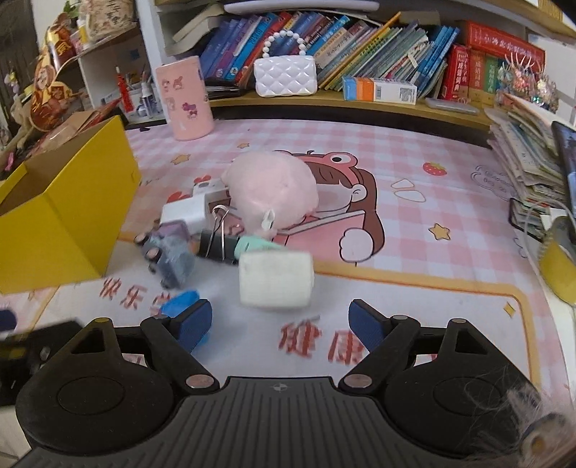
Q1. Which side edge of the image does the white foam block at (275,279) fail to be nearer to than the pink sticker-covered canister, right or left? Answer in JSON.
A1. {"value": "left"}

Q2. Which side of the grey toy car, right or left in the camera view, faces away from the white quilted purse? Answer in JSON.
A2. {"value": "left"}

Q3. Taking horizontal pixel position as a number rising toward the right, does the white charger cube at (185,212) score lower than the white quilted purse? Answer in JSON.
A3. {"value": "yes"}

Q4. To keep a tool well away from the pink plush, on which side of the white charger cube at (185,212) should it wait, left or right in the image? Answer in JSON.
A4. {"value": "left"}

Q5. Shifting the white foam block at (275,279) which way, left or right in the camera view, would widen the horizontal gap between it and the grey toy car? Answer in JSON.
A5. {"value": "right"}

Q6. Which word wrongly describes where the pink sticker-covered canister is relative to the pink plush, left or right? Answer in JSON.
A6. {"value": "right"}

